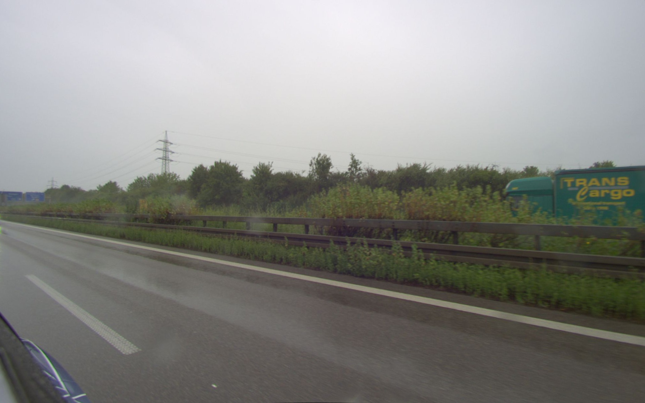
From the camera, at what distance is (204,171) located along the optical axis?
6531cm

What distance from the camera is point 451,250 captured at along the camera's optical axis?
6190mm

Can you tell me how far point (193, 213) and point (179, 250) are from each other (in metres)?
2.35

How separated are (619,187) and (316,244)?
46.5ft

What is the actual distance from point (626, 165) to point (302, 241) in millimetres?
14555

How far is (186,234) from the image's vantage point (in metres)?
12.3

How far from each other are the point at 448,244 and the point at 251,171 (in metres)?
46.5

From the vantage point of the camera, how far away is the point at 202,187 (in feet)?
210

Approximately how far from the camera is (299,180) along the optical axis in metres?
47.7

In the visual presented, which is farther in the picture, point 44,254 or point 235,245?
point 44,254

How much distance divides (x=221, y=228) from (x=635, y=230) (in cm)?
1068

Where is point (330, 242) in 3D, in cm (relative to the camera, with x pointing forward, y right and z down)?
(760, 30, 92)

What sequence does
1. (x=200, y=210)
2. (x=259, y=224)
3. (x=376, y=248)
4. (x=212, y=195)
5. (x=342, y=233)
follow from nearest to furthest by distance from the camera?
(x=376, y=248) → (x=342, y=233) → (x=259, y=224) → (x=200, y=210) → (x=212, y=195)

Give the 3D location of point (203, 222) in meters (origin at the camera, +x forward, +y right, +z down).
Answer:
(12.65, -4.32, 0.82)

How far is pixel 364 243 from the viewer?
747cm

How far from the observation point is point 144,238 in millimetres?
14418

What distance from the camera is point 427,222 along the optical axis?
6721 millimetres

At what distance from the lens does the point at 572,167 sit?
15.3 metres

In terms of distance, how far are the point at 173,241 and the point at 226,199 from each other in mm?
45573

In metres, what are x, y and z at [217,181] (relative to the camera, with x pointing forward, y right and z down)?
(56.59, -16.80, -3.03)

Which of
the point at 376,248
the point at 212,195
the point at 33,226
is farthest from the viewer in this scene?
the point at 212,195

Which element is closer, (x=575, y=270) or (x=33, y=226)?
(x=575, y=270)

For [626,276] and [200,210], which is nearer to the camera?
[626,276]
